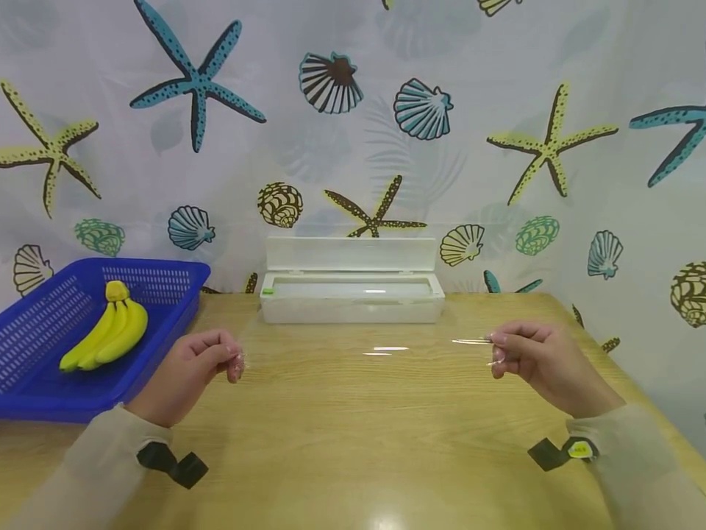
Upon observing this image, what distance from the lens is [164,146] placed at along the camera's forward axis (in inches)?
23.40

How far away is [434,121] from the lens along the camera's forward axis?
1.947ft

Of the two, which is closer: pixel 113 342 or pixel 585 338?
pixel 113 342

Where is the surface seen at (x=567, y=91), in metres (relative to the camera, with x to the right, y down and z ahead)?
(0.336, -0.301, 0.583)

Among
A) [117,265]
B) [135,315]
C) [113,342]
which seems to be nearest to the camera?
[113,342]

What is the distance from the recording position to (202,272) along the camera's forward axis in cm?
67.2

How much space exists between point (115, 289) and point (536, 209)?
2.587 feet

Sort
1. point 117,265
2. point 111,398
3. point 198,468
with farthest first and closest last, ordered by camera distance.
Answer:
1. point 117,265
2. point 111,398
3. point 198,468

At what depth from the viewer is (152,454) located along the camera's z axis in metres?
0.339

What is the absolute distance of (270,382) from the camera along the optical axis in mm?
589

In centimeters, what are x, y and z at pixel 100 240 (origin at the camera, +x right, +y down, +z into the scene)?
(-48.0, -5.2, 69.6)

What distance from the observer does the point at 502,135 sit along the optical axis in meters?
0.620

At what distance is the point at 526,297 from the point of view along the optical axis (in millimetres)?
818

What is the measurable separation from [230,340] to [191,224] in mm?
361

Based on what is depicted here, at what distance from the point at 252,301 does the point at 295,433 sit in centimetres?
33.3

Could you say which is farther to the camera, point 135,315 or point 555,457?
point 135,315

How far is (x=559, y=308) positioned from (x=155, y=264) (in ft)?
2.737

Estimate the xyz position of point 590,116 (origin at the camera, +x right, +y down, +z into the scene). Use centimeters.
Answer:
(38.9, -26.9, 60.7)

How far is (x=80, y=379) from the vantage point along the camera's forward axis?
1.792 feet

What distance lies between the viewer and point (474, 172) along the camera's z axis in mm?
657

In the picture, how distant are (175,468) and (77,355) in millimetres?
327

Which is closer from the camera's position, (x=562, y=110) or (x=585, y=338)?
(x=562, y=110)

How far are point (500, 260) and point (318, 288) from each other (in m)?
0.384
